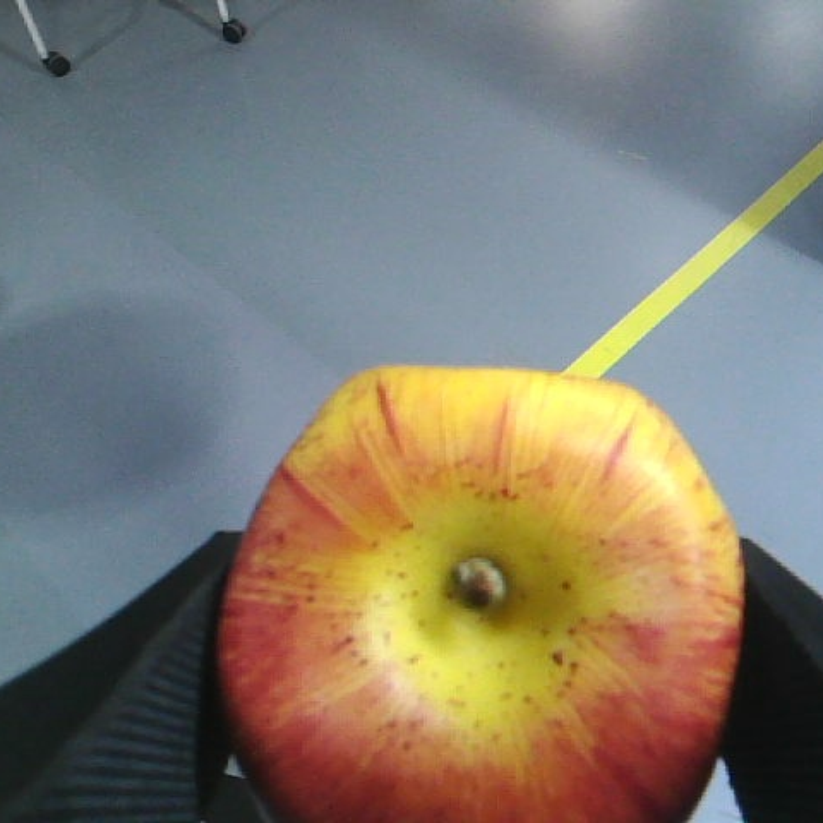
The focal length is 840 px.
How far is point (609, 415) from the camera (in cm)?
10.9
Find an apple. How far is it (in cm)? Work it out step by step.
Position in the image: (479, 621)
Endpoints: (225, 594), (741, 594)
Size in the image = 741 - 225 = 516 px
Actual size ≈ 6.2 cm
Distance from the camera = focal length * actual size / size in the image = 840 * 6.2 / 516 = 10.1 cm
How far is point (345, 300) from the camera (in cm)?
159.0
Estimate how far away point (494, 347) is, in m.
1.50
